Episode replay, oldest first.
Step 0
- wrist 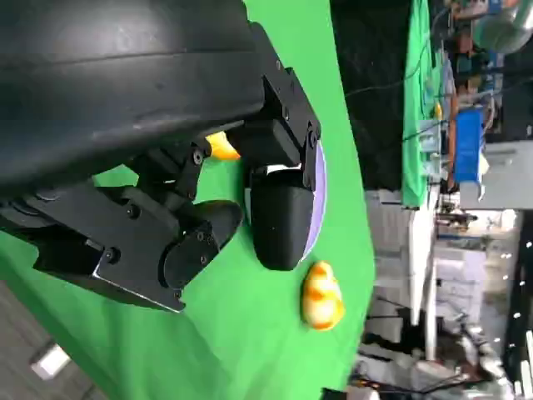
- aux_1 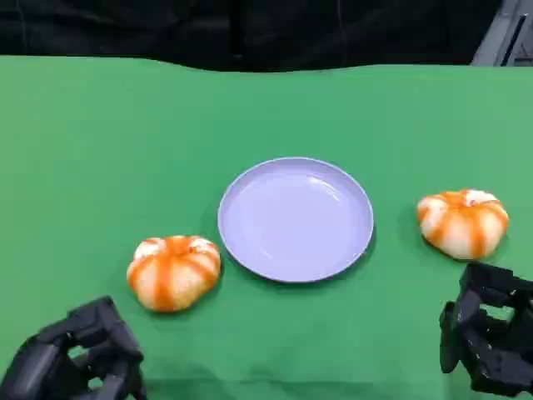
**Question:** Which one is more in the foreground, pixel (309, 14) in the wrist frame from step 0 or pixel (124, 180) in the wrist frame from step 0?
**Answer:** Pixel (124, 180) in the wrist frame from step 0.

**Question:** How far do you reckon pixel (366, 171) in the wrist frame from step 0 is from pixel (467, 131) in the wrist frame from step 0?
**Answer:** ~403 mm.

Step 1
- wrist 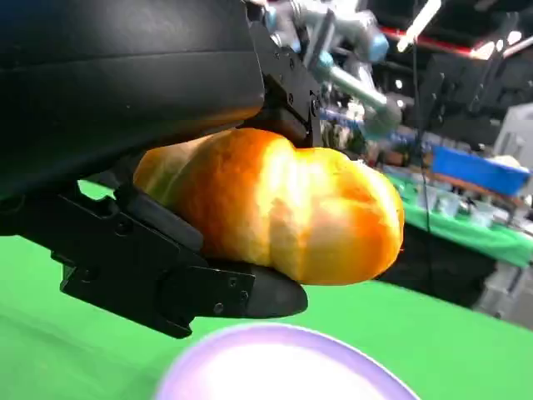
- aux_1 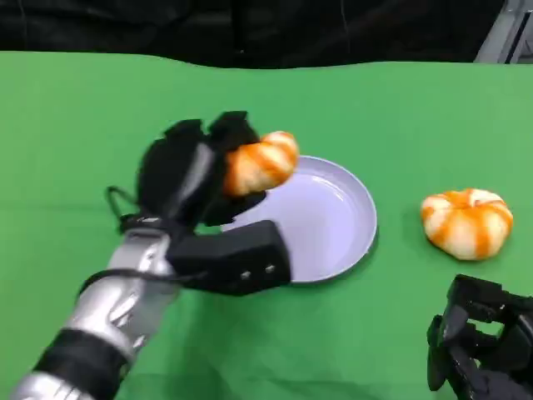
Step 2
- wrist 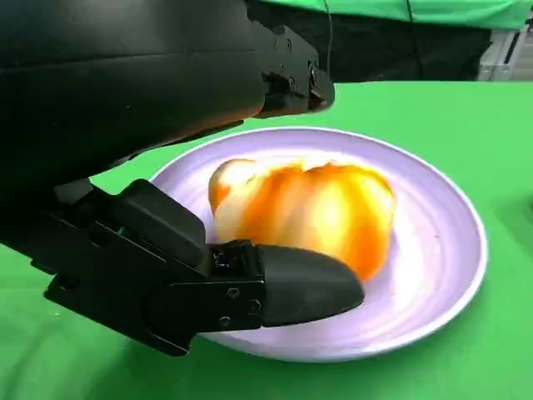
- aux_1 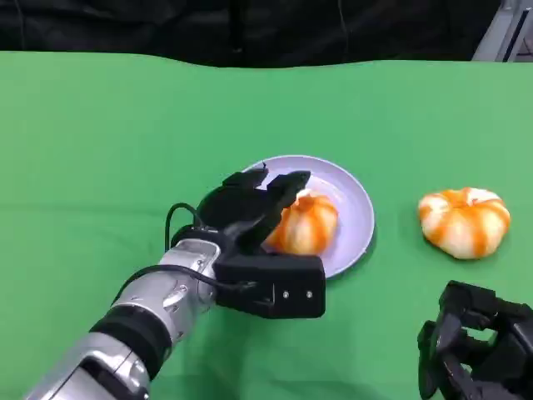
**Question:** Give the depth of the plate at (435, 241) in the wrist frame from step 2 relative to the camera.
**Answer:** ~185 mm.

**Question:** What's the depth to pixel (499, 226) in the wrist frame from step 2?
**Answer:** ~207 mm.

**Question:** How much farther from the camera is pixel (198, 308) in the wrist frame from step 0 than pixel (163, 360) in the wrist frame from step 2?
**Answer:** 163 mm.

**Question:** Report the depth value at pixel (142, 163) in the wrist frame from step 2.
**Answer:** ~294 mm.

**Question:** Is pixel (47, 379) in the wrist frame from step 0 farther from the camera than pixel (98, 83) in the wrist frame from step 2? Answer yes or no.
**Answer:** Yes.

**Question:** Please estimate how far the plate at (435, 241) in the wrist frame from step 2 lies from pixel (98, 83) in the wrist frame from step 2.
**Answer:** ~184 mm.

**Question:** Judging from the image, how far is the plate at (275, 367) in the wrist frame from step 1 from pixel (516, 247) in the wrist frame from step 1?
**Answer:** ~835 mm.

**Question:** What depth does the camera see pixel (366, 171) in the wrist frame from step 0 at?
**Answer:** ~1163 mm.

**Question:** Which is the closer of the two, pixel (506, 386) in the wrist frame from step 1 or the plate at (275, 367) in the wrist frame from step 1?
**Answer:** The plate at (275, 367) in the wrist frame from step 1.

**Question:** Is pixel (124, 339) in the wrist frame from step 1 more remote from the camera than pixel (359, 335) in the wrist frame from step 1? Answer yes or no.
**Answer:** No.

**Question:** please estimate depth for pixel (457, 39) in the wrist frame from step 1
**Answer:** ~3166 mm.

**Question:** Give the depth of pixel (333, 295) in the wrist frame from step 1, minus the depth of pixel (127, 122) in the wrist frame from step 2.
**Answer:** 381 mm.

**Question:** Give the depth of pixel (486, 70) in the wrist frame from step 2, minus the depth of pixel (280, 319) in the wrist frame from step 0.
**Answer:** 378 mm.

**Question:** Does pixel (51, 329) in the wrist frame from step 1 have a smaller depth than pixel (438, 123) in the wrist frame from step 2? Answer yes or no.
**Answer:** Yes.

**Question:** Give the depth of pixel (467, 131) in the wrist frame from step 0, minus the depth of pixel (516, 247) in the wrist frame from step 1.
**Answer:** 359 mm.

